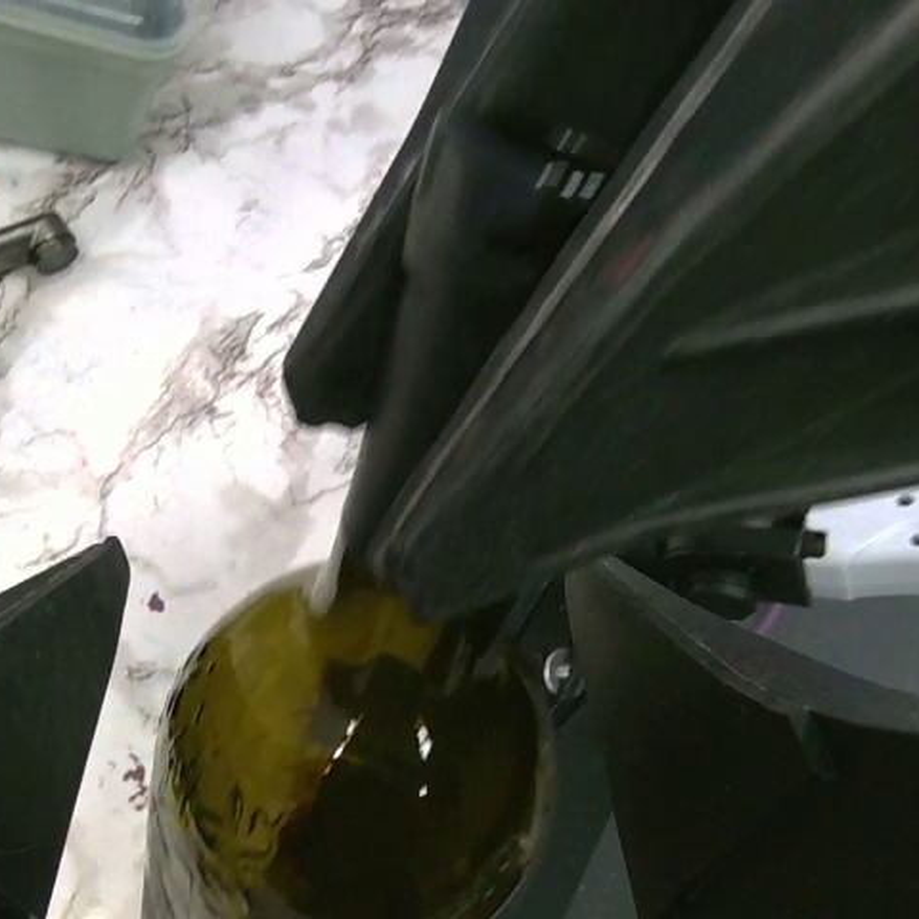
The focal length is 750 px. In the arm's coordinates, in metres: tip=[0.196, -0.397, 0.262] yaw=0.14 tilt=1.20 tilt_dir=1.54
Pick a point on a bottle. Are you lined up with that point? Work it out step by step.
Bottle: pixel (355, 761)
Where the gripper would land if lowered vertically: (345, 564)
Error right in the picture ≈ -0.010 m
Error up in the picture ≈ -0.034 m
Picture right, in the arm's axes = (cos(yaw), sin(yaw)) = (cos(0.14), sin(0.14)) = (0.990, 0.140)
Picture up, in the arm's axes = (-sin(yaw), cos(yaw)) = (-0.140, 0.990)
Move = error right × picture right + error up × picture up = -0.010 × (0.990, 0.140) + (-0.034) × (-0.140, 0.990) = (-0.005, -0.035) m
Target = tip + move = (0.196, -0.397) + (-0.005, -0.035) = (0.191, -0.432) m
Distance to move = √((-0.005)² + (-0.035)²) = 0.035 m
Lined up (within 0.02 m)? 0.035 ≥ 0.02, so no
